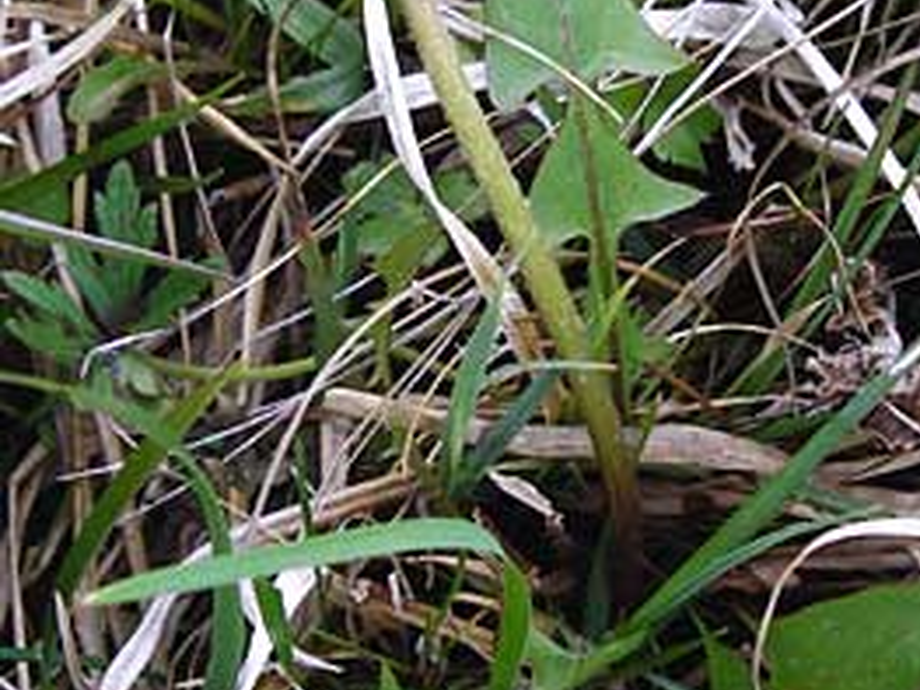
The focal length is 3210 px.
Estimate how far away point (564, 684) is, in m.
0.312
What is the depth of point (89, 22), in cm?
36.3
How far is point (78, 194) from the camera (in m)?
0.354
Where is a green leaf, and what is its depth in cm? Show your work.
Location: (306, 555)
Edges: (92, 593), (491, 534)
Span in the image = sqrt((491 - 92)^2 + (593 - 534)^2) = 403 px
Actual span: about 3.6 cm
Depth = focal length * actual span / span in the image = 3210 * 3.6 / 403 = 28.7 cm
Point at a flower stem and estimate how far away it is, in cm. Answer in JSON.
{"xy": [498, 169], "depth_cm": 30.5}
